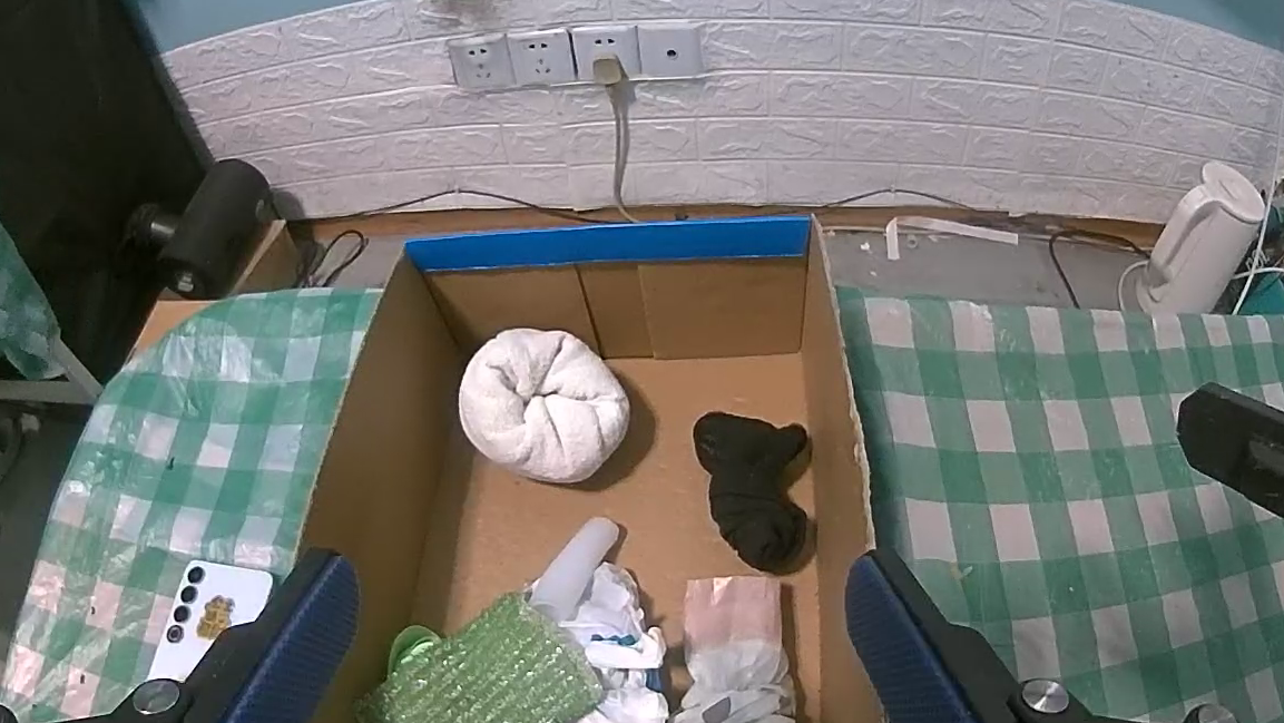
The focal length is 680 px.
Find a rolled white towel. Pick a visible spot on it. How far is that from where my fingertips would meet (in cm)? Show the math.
Where the fingertips would meet: at (597, 543), depth ≈ 13.1 cm
Rolled white towel: at (542, 403), depth ≈ 35.4 cm
Forward = object depth - fingertip depth = 35.4 - 13.1 = 22.3 cm
Right of the fingertips ≈ -2.9 cm
Down from the fingertips ≈ -1.5 cm
Distance = sqrt(forward^2 + right^2 + down^2) = sqrt(22.3^2 + (-2.9)^2 + (-1.5)^2) = 22.5 cm
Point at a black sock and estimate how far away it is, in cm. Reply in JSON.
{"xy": [754, 490], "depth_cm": 32.1}
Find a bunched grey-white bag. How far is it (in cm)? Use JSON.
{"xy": [737, 713], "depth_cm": 25.2}
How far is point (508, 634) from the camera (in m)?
0.294
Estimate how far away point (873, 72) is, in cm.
78.2
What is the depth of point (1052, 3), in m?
0.634
